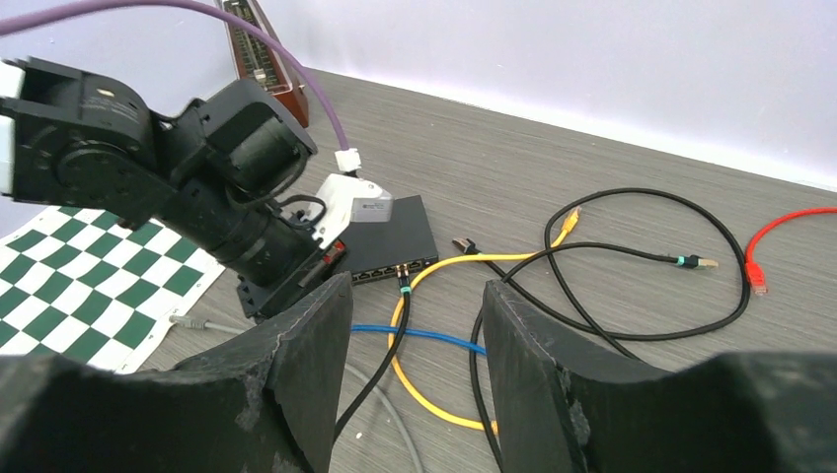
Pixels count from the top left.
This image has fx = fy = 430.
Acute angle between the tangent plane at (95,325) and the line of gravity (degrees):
88
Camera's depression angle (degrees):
50
